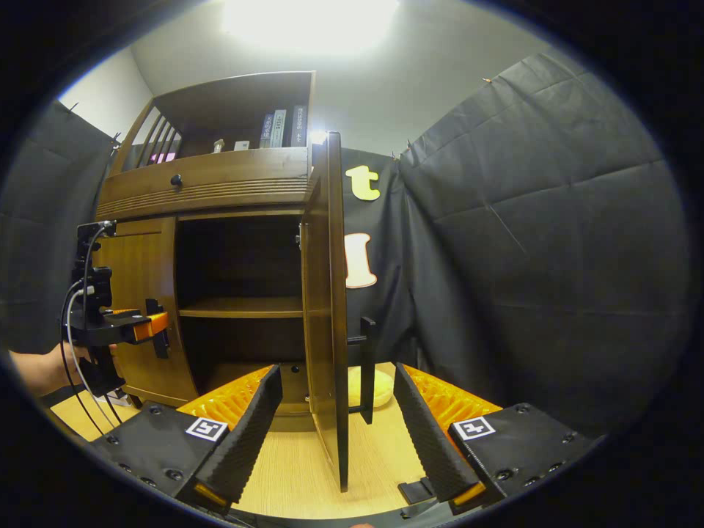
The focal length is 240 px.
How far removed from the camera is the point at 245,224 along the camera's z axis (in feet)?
1.656

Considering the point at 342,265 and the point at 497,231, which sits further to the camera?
the point at 497,231

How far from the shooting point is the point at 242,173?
1.340ft

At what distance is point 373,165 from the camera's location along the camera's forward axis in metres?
1.414

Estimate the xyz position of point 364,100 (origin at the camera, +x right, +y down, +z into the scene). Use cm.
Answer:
(11.8, -144.7, 143.8)

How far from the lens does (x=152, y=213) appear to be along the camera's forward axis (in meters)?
0.355

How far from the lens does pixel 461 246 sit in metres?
0.851

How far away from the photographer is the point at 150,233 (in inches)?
14.21

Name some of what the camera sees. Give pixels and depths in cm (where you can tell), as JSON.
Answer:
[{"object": "wooden floor", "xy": [300, 468]}, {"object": "round knob", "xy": [176, 180], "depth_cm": 36.1}]

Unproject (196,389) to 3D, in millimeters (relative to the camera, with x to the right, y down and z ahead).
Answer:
(-338, 313, 366)

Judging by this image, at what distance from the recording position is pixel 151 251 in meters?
0.361

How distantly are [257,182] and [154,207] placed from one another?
0.240m

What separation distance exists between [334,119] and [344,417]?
1.807 metres

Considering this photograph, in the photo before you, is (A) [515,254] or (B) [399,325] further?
(B) [399,325]

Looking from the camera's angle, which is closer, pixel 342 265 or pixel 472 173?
pixel 342 265

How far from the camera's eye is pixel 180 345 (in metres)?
0.364

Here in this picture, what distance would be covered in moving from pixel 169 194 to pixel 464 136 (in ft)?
3.531

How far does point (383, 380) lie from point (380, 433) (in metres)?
0.176
